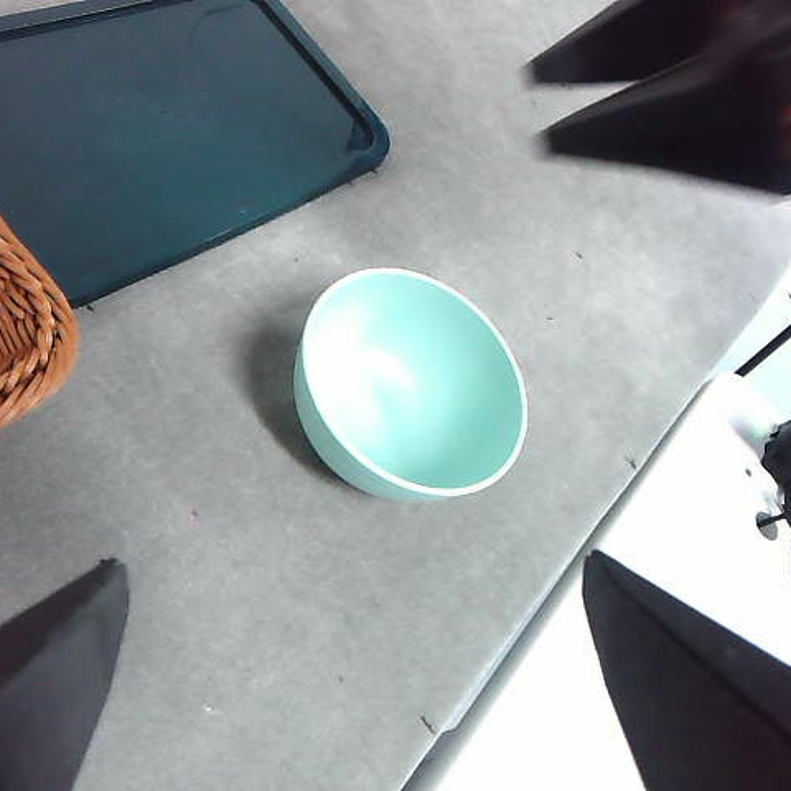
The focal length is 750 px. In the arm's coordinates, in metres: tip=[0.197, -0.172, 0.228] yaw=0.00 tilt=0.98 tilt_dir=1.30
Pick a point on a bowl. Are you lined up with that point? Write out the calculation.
Bowl: at (412, 381)
Where the gripper would land, going straight down: (157, 749)
Error right in the image ≈ 0.114 m
Error up in the image ≈ 0.195 m
Image right, in the arm's axes = (cos(yaw), sin(yaw)) = (cos(0.00), sin(0.00)) = (1.000, 0.000)
Image up, in the arm's axes = (-sin(yaw), cos(yaw)) = (0.000, 1.000)
Move = error right × image right + error up × image up = 0.114 × (1.000, 0.000) + 0.195 × (0.000, 1.000) = (0.114, 0.195) m
Goal = tip + move = (0.197, -0.172) + (0.114, 0.195) = (0.311, 0.023) m
Length of the move = √(0.114² + 0.195²) = 0.226 m
Lined up (within 0.02 m)? 0.226 ≥ 0.02, so no
